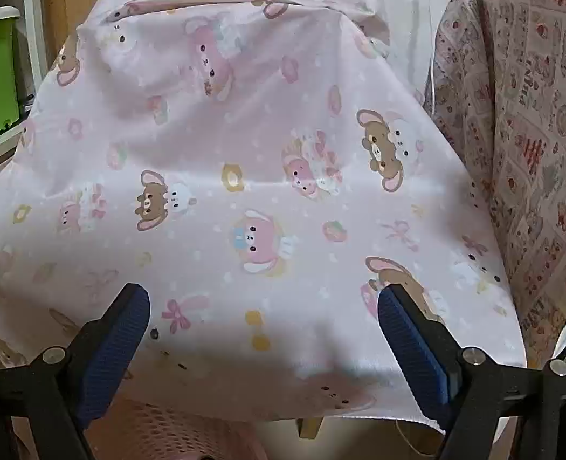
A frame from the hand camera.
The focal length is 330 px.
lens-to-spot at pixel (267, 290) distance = 23.8 centimeters
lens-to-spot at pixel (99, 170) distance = 34.4 centimeters
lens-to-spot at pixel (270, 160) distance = 35.0 centimeters
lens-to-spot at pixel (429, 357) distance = 7.5 centimeters
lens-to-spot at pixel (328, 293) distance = 23.6 centimeters
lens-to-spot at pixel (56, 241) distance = 27.2 centimeters
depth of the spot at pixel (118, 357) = 8.1 centimeters
